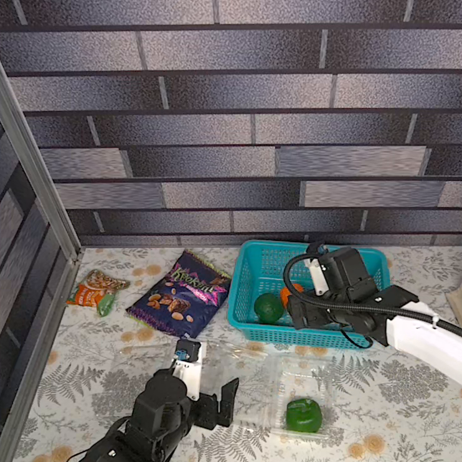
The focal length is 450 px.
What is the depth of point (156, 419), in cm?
58.8
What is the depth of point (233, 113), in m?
0.98
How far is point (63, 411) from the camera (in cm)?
94.3
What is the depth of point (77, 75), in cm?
91.4
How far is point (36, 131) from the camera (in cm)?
100.2
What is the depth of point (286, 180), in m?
1.11
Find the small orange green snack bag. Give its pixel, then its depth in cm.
(98, 290), 109.1 cm
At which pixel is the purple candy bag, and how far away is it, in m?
(183, 300), 1.055 m
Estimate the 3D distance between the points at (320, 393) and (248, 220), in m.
0.51
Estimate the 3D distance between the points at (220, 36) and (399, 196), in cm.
57.5
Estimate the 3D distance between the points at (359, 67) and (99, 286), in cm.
76.8
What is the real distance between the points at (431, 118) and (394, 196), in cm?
21.5
